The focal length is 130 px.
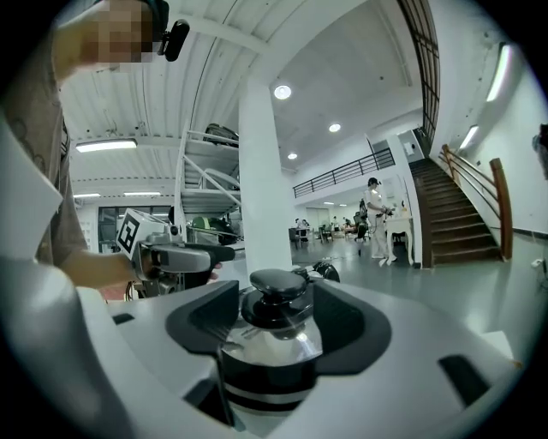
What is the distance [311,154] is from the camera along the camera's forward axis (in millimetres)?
6811

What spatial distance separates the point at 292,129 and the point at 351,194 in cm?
418.1

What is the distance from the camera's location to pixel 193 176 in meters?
1.402

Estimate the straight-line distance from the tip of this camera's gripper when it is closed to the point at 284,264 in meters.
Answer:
0.787

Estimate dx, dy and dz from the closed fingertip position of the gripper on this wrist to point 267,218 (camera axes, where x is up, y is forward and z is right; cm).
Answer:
(4.2, 71.7, -3.1)

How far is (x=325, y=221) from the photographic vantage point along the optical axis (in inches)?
249.52

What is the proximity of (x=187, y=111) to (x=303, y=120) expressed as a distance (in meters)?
4.924

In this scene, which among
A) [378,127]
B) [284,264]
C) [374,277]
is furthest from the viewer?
[378,127]

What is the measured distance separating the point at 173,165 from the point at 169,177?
0.758 m

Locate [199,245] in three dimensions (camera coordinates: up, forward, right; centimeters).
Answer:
(-5.4, 21.9, -13.8)

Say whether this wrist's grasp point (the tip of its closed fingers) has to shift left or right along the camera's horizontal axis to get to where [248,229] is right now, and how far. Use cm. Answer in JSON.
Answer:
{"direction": "left", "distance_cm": 15.7}

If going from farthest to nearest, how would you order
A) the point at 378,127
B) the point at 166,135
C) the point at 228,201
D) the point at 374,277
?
the point at 378,127
the point at 166,135
the point at 374,277
the point at 228,201

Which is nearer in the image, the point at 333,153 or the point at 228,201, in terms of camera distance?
the point at 228,201

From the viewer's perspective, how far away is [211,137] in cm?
90.6

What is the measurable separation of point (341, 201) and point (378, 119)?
441.4 cm

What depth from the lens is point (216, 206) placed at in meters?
1.376

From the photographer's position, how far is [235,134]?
1.043 m

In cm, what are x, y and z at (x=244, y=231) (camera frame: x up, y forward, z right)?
(-10.9, 89.6, -20.6)

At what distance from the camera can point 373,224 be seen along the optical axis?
2.077 m

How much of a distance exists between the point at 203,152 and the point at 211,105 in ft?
3.601

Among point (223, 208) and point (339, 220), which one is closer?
point (223, 208)

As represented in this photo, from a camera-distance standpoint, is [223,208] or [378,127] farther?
[378,127]

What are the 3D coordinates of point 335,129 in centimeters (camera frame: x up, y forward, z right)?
(402.7, 494.2, 283.8)

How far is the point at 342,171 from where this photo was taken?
18.647 ft

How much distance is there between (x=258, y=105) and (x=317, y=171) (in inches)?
257.44

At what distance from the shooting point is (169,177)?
10.305ft

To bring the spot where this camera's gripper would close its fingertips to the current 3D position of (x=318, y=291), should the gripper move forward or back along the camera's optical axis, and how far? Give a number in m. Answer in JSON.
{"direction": "back", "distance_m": 0.029}
